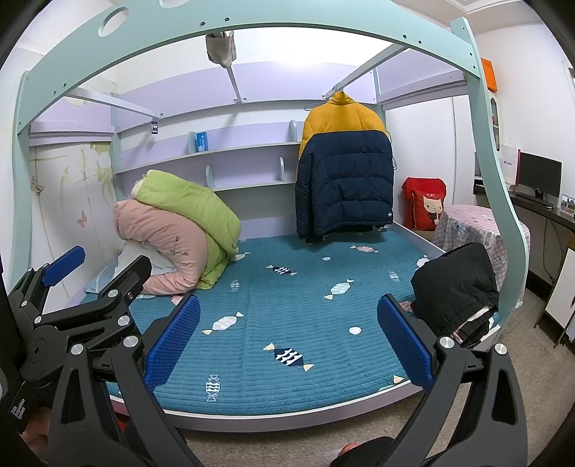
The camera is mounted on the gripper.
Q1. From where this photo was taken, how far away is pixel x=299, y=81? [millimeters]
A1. approximately 1200 mm

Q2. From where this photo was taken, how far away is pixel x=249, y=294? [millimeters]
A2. approximately 947 mm

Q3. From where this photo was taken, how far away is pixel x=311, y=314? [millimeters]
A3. approximately 793 mm

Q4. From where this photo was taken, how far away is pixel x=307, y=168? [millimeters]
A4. approximately 1081 mm

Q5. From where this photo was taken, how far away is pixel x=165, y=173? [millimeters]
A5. approximately 1025 mm

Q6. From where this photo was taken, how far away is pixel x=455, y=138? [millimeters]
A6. approximately 1469 mm

